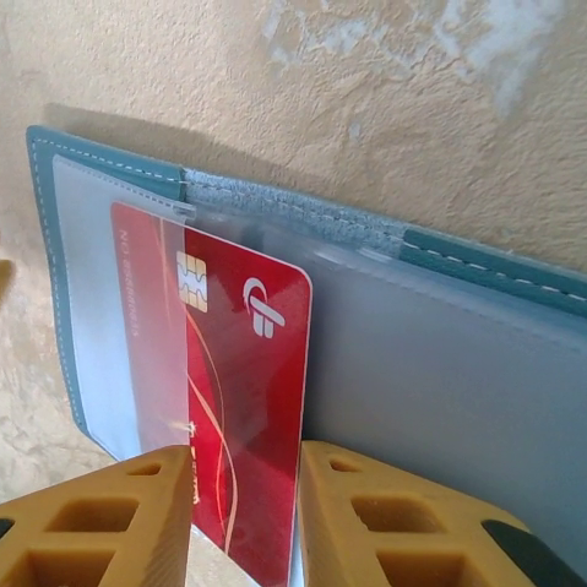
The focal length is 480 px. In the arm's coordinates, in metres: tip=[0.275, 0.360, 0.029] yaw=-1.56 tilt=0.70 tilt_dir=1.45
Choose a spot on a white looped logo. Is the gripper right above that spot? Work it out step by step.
White looped logo: at (265, 308)
Spot straight below the gripper: (263, 451)
Error right in the picture ≈ 0.001 m
Error up in the picture ≈ 0.032 m
Picture right, in the arm's axes = (cos(yaw), sin(yaw)) = (cos(-1.56), sin(-1.56)) = (0.011, -1.000)
Picture up, in the arm's axes = (-sin(yaw), cos(yaw)) = (1.000, 0.011)
Move = error right · picture right + error up · picture up = 0.001 · (0.011, -1.000) + 0.032 · (1.000, 0.011) = (0.032, -0.001) m
New position = tip + move = (0.275, 0.360) + (0.032, -0.001) = (0.307, 0.359) m
Distance to move = √(0.032² + (-0.001)²) = 0.032 m
Lined up (within 0.02 m)? 0.032 ≥ 0.02, so no
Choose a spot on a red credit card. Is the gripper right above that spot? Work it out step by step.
Red credit card: at (246, 369)
Spot straight below the gripper: (263, 451)
Error right in the picture ≈ -0.004 m
Error up in the picture ≈ 0.018 m
Picture right, in the arm's axes = (cos(yaw), sin(yaw)) = (cos(-1.56), sin(-1.56)) = (0.011, -1.000)
Picture up, in the arm's axes = (-sin(yaw), cos(yaw)) = (1.000, 0.011)
Move = error right · picture right + error up · picture up = -0.004 · (0.011, -1.000) + 0.018 · (1.000, 0.011) = (0.018, 0.004) m
New position = tip + move = (0.275, 0.360) + (0.018, 0.004) = (0.293, 0.364) m
Distance to move = √(0.018² + 0.004²) = 0.018 m
Lined up (within 0.02 m)? 0.018 < 0.02, so yes
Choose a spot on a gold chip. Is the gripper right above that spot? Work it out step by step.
Gold chip: at (190, 284)
Spot straight below the gripper: (263, 451)
Error right in the picture ≈ -0.018 m
Error up in the picture ≈ 0.031 m
Picture right, in the arm's axes = (cos(yaw), sin(yaw)) = (cos(-1.56), sin(-1.56)) = (0.011, -1.000)
Picture up, in the arm's axes = (-sin(yaw), cos(yaw)) = (1.000, 0.011)
Move = error right · picture right + error up · picture up = -0.018 · (0.011, -1.000) + 0.031 · (1.000, 0.011) = (0.031, 0.018) m
New position = tip + move = (0.275, 0.360) + (0.031, 0.018) = (0.306, 0.378) m
Distance to move = √(0.031² + 0.018²) = 0.036 m
Lined up (within 0.02 m)? 0.036 ≥ 0.02, so no
